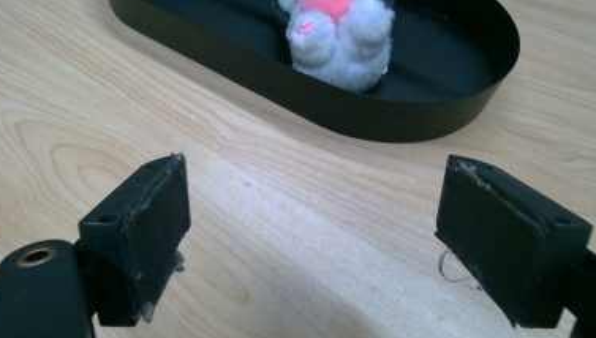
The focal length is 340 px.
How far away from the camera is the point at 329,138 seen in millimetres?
183

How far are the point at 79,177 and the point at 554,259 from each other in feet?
0.58

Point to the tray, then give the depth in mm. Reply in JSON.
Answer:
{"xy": [426, 122], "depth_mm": 173}

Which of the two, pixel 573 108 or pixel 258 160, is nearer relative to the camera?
pixel 258 160

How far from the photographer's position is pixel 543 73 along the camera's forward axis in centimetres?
22.9

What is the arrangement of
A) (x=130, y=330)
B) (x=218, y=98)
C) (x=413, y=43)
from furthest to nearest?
(x=413, y=43)
(x=218, y=98)
(x=130, y=330)

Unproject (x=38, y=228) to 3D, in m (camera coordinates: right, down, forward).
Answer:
(-0.111, 0.025, 0.142)

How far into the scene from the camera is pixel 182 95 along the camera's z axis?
7.66 inches

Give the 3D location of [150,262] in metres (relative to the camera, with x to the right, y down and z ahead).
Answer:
(-0.032, 0.020, 0.073)

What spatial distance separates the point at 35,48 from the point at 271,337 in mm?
228

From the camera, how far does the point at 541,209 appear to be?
0.07 meters

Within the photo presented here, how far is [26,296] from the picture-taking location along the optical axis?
5.1cm

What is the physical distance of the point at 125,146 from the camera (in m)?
0.17

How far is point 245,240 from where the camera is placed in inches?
5.74

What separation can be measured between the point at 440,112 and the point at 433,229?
0.185ft

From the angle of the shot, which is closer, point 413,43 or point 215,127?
point 215,127

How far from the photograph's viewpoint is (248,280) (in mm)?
136

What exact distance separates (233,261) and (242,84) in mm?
106
